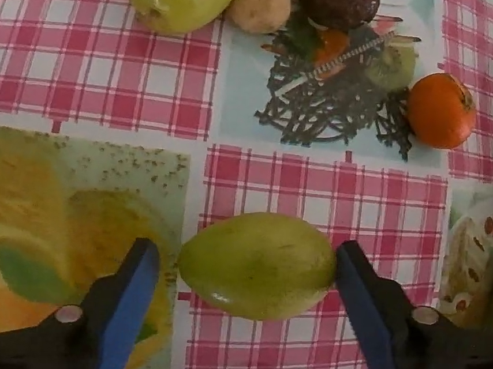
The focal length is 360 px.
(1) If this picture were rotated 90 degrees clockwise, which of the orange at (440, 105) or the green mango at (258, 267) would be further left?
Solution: the green mango
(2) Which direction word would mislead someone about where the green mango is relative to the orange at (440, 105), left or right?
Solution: right
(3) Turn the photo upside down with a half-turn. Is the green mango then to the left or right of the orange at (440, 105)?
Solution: right
